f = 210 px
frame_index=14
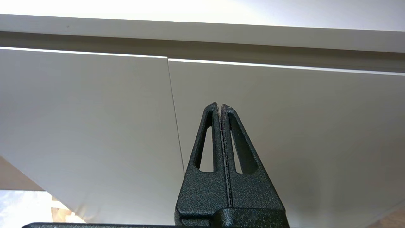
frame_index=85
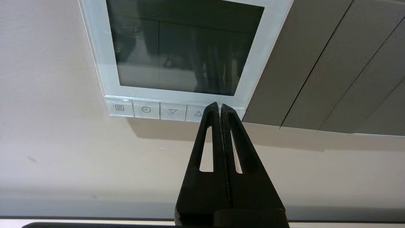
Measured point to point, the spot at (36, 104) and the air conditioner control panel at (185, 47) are 121 mm apart.
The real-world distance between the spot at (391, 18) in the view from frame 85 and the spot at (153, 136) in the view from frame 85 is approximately 167 mm.
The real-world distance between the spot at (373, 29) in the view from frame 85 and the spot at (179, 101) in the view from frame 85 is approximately 107 mm.
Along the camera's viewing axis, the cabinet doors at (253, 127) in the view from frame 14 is 353 mm out.
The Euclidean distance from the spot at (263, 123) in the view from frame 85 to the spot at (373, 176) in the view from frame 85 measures 201 mm.
